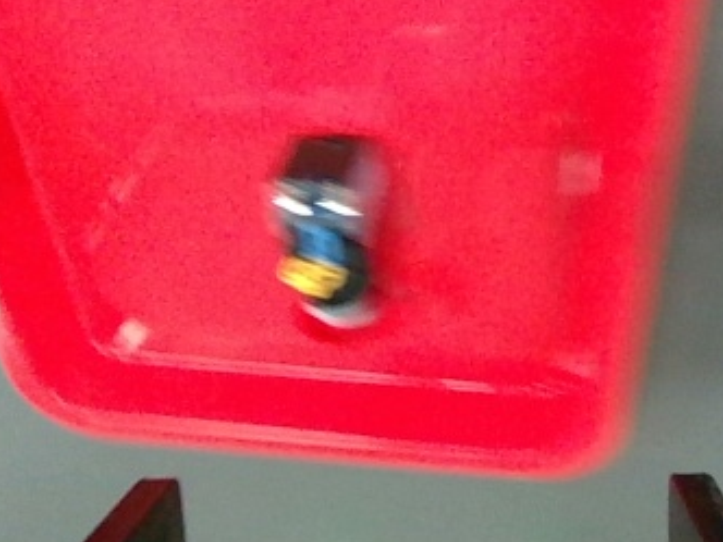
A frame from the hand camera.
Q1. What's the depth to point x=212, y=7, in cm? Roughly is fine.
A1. 29 centimeters.

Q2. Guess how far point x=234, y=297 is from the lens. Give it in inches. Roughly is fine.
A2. 15 inches.

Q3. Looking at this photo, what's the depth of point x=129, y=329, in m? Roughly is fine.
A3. 0.40 meters.

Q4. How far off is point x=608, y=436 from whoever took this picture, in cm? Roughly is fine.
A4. 34 centimeters.

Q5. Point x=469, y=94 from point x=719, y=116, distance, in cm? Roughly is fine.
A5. 9 centimeters.

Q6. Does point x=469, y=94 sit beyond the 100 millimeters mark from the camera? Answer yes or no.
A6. Yes.

